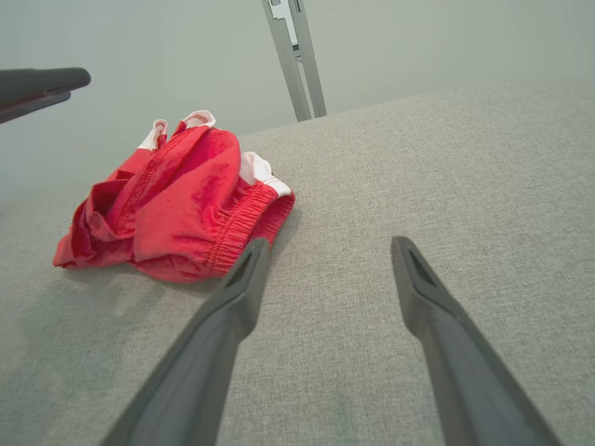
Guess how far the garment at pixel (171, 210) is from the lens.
21.5 centimeters.

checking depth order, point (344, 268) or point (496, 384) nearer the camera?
Point (496, 384).

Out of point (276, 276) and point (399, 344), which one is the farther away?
Point (276, 276).

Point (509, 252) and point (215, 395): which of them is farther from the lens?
Point (509, 252).

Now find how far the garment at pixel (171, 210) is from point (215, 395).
17.0 centimeters.

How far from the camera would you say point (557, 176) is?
22.9 centimeters.

